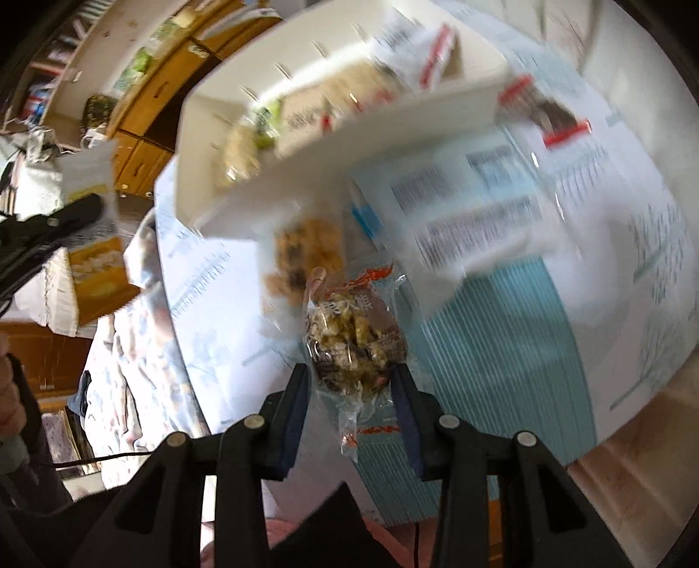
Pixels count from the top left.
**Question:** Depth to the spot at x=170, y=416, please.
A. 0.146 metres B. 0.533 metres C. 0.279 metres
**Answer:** B. 0.533 metres

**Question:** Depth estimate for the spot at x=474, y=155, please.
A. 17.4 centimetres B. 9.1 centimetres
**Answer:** A. 17.4 centimetres

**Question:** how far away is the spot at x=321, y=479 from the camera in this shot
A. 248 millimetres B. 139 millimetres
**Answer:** A. 248 millimetres

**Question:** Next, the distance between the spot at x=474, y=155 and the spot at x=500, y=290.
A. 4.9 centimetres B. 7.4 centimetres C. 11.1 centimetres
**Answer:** C. 11.1 centimetres

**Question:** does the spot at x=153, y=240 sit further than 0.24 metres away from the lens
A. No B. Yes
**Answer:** B. Yes

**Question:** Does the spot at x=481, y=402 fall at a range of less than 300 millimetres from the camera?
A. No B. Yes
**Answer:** B. Yes

